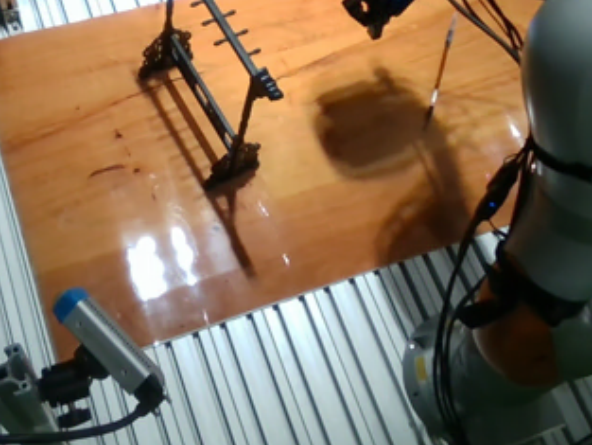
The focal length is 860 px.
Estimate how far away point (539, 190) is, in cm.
90.7
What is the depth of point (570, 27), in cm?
75.7
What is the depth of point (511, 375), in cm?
97.0
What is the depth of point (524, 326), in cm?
93.9
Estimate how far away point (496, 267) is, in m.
0.973
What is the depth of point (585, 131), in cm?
78.8
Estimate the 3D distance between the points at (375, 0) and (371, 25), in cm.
6.0
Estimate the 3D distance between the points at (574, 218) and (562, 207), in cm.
1.6
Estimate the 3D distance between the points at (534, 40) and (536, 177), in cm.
18.9
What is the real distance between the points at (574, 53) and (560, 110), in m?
0.059
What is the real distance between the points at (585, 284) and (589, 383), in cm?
14.5
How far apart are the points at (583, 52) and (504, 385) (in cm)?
43.1
